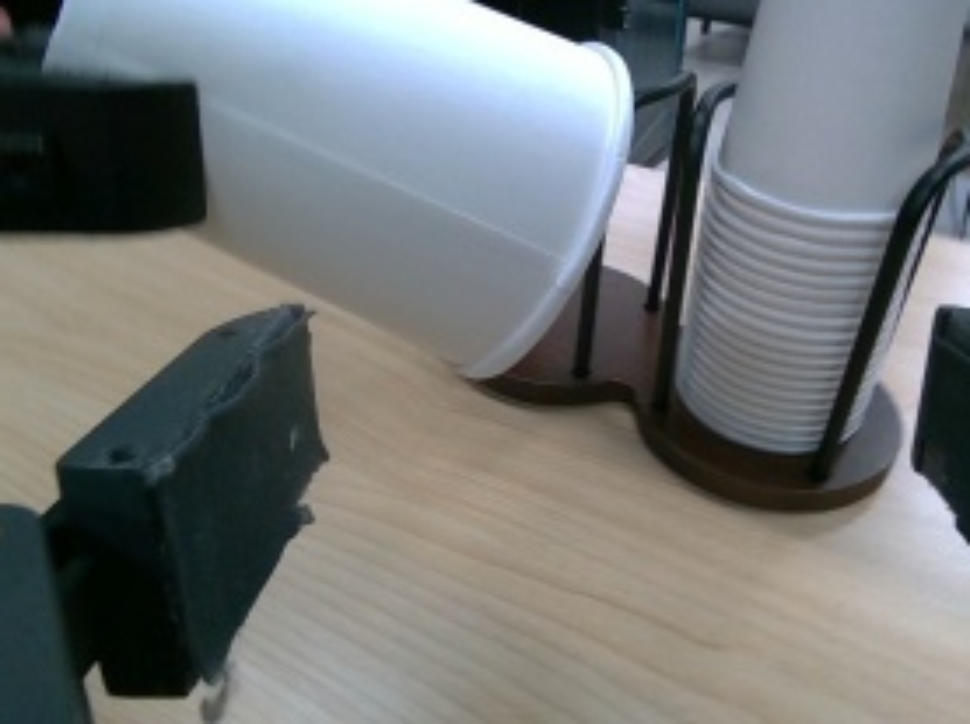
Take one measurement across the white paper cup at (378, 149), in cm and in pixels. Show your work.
Actual size ~ 9.1 cm
Edge pixels: (59, 24), (600, 237)
Size in pixels = sqrt((600 - 59)**2 + (237 - 24)**2) = 581 px
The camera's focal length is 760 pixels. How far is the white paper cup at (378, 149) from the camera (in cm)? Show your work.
Distance from the camera = focal length * actual size / size in pixels = 760 * 9.1 / 581 = 11.9 cm
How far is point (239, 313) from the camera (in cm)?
37.4
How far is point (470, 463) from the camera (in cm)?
29.1
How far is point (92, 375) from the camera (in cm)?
32.9
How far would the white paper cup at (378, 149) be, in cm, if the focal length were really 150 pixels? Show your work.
Distance from the camera = focal length * actual size / size in pixels = 150 * 9.1 / 581 = 2.3 cm
